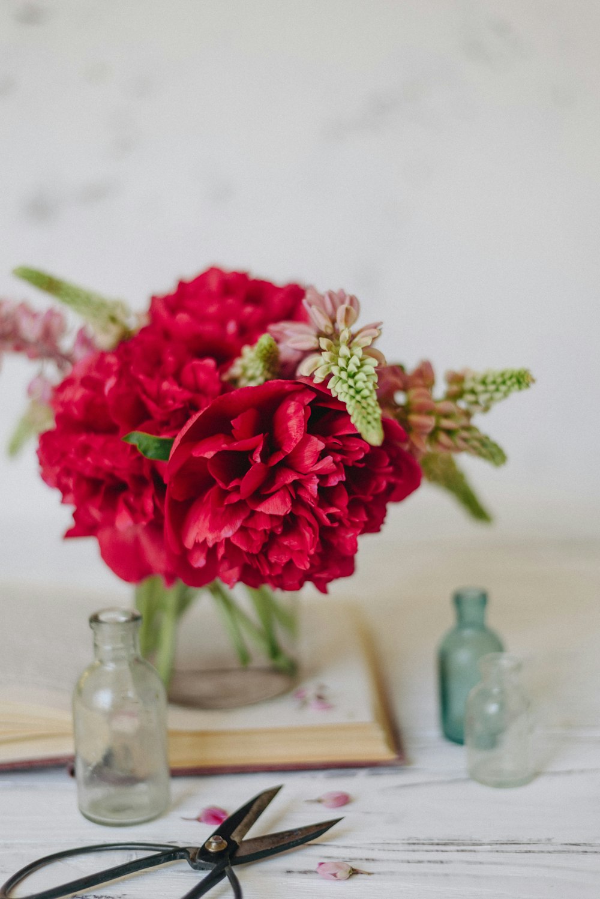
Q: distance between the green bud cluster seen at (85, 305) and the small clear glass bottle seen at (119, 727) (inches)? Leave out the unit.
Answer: 8.3
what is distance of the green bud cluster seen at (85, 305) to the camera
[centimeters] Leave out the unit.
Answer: 66.3
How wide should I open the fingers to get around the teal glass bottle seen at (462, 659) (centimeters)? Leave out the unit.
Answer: 3.3
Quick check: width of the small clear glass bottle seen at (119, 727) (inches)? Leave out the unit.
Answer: 1.6
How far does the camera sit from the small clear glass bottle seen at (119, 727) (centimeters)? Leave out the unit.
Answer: 60.2
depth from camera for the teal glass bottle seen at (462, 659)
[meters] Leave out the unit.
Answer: 0.681
